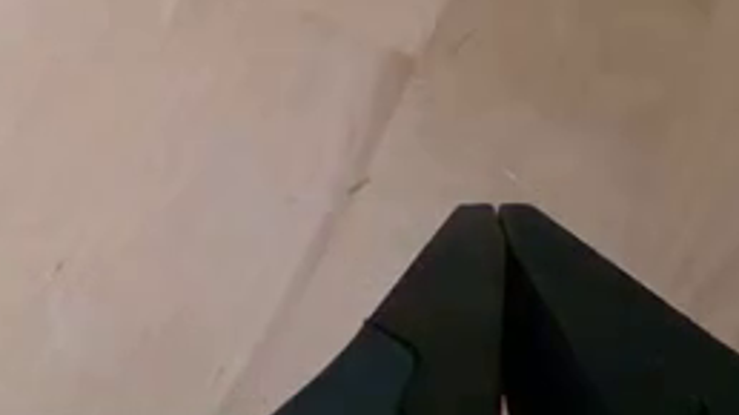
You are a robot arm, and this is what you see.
**In this picture, how far from the camera is point (38, 336)?
(A) 16.5 cm (B) 2.1 cm (C) 4.1 cm (D) 8.3 cm**
A

**What is the distance between point (382, 276) and point (442, 24), measured point to point?
(A) 9.3 cm (B) 4.9 cm**
B

**What depth would a depth sensor at the camera report for point (399, 50)?
(A) 11.9 cm (B) 17.4 cm (C) 25.3 cm**
B

**For the log: distance between point (216, 241) and point (399, 50)?
(A) 4.9 cm (B) 12.9 cm (C) 7.9 cm**
A

**Can you tell how far point (216, 241) is from the camera?
(A) 33.9 cm (B) 4.0 cm (C) 16.7 cm (D) 8.2 cm**
C

**what's the real distance point (210, 273) to point (38, 336)
(A) 3.1 cm (B) 2.0 cm (C) 1.3 cm**
A

